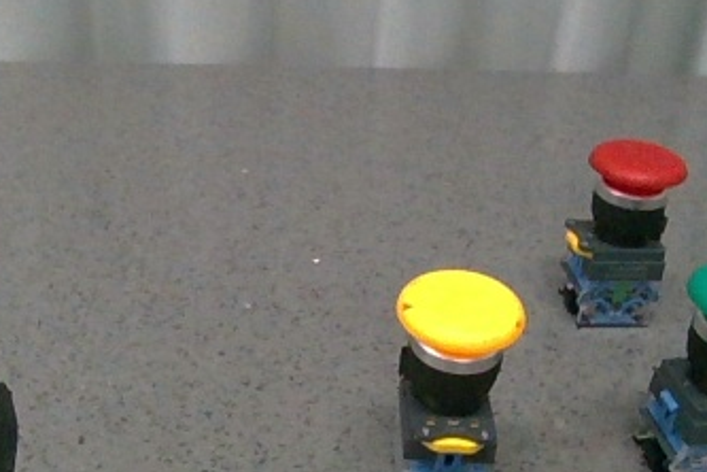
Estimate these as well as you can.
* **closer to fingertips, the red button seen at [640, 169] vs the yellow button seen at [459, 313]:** yellow button
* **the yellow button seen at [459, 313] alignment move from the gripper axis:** 4.7 cm right, 8.1 cm down
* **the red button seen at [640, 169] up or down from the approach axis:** down
